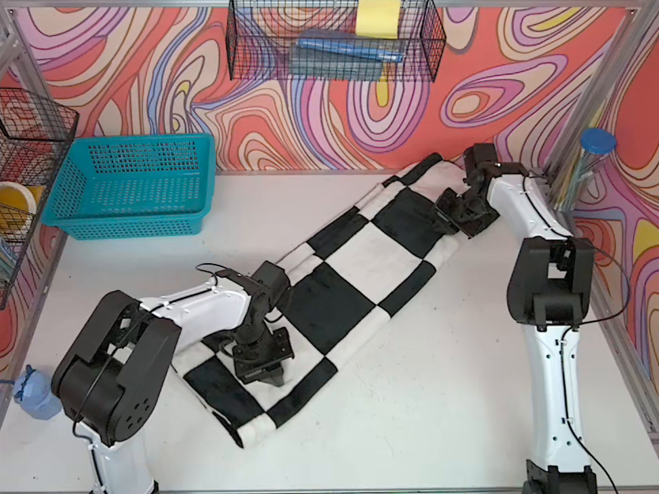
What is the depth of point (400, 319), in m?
0.974
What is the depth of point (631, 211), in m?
0.983
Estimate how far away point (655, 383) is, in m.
0.934
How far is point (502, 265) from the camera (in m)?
1.056
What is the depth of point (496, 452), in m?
0.827
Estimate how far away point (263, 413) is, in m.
0.842
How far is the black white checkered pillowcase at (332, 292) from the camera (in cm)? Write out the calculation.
True span: about 23.0 cm
Edge pixels: (298, 250), (365, 334)
Span in pixels = sqrt((365 - 298)^2 + (334 - 250)^2) = 107 px
Focal length: about 500 px
Depth = focal length * true span / span in pixels = 500 * 23.0 / 107 = 107.5 cm
